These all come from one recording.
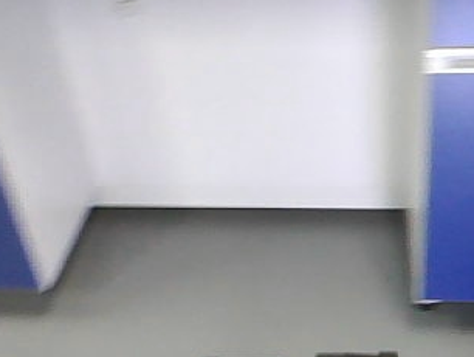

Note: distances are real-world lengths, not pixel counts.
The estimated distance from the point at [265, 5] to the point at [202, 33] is 0.13 m.
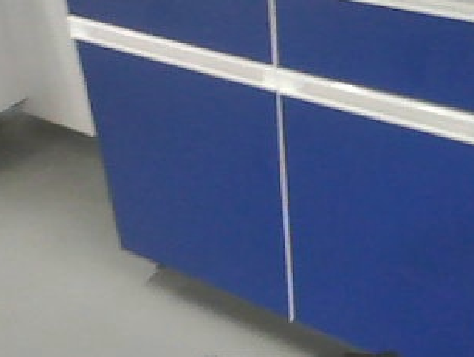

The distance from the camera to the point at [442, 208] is 0.95 m.
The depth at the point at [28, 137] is 2.05 m.
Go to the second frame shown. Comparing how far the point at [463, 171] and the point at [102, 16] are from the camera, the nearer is the point at [463, 171].
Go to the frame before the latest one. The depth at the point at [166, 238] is 1.62 m.
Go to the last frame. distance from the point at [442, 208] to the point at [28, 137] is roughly 1.37 m
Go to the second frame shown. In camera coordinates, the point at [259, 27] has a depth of 0.99 m.
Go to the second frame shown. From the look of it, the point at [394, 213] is 1.00 m from the camera.
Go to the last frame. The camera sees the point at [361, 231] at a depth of 1.06 m.
